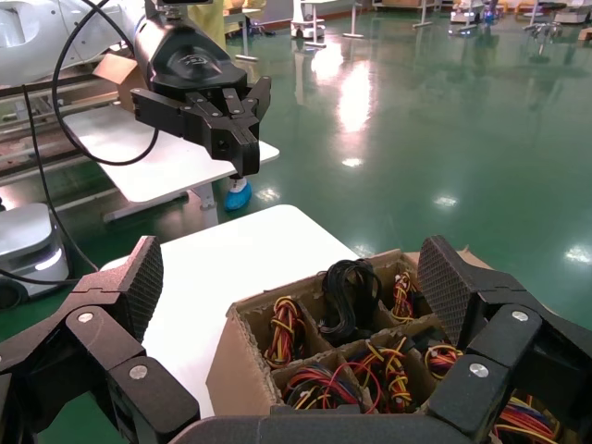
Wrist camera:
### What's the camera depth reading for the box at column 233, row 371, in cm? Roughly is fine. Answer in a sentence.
Measured from the camera, the box at column 233, row 371 is 46 cm away.

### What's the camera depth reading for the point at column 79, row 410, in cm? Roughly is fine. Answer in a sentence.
Measured from the camera, the point at column 79, row 410 is 128 cm away.

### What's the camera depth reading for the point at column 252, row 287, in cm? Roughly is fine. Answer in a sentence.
Measured from the camera, the point at column 252, row 287 is 89 cm away.

